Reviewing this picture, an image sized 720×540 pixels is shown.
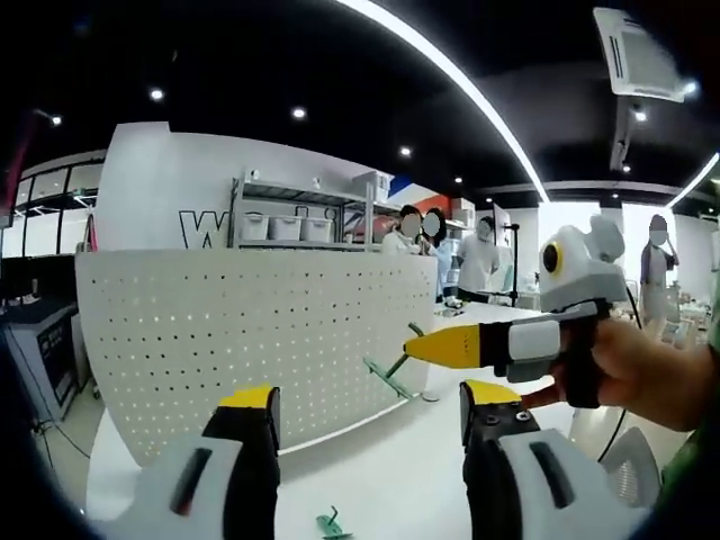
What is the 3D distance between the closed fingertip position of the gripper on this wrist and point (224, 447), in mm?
85

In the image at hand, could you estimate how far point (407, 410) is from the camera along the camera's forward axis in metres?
0.51

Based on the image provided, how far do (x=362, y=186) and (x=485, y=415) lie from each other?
10.474 feet

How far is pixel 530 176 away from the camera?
9.894 feet

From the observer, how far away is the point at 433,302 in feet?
1.90

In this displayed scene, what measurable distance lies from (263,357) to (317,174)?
3.04m

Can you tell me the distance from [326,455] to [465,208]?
5423 millimetres

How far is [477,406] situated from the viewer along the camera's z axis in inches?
3.00

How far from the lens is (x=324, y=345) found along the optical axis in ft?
1.27

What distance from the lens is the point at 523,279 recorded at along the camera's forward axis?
3.06 m

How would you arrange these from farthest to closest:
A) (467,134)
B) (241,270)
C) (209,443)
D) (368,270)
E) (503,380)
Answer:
(467,134) > (503,380) > (368,270) > (241,270) > (209,443)

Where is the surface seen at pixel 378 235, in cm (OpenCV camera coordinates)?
(17.8, -56.3, 331.5)

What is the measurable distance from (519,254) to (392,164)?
3.63 metres

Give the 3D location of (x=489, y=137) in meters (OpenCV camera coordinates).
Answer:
(1.861, -2.069, 2.777)

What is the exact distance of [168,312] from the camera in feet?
0.74

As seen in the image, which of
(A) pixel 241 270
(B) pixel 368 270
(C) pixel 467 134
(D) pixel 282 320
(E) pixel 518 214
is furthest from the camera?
(E) pixel 518 214

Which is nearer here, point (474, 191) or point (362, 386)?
point (362, 386)

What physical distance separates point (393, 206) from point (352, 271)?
2.81 metres

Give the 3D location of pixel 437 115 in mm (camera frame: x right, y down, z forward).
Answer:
(915, -2063, 2457)

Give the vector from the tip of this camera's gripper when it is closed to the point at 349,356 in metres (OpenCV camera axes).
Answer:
(-0.028, 0.097, 0.297)

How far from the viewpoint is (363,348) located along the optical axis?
443mm

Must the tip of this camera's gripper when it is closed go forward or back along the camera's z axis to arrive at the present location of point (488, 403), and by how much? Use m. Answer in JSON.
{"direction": "back", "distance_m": 0.047}

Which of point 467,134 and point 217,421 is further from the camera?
point 467,134

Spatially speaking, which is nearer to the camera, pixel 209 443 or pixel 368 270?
pixel 209 443

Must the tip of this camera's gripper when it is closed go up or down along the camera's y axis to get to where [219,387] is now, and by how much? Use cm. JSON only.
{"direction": "down", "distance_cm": 11.4}

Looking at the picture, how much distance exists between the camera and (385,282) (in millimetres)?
465

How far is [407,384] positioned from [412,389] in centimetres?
3.4
